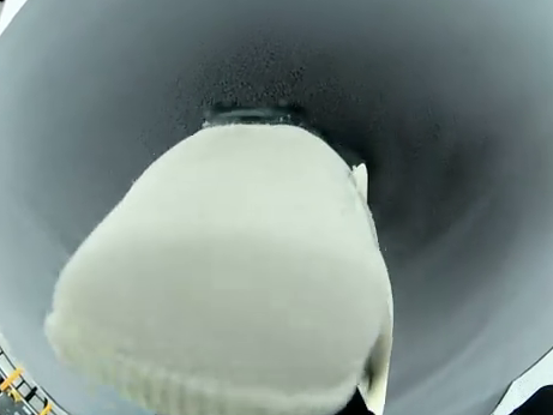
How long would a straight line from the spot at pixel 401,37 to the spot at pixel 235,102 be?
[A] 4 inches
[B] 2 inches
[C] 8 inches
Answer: A
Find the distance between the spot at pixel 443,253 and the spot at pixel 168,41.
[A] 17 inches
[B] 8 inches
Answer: B
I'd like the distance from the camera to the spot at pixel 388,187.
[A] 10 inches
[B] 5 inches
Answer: B
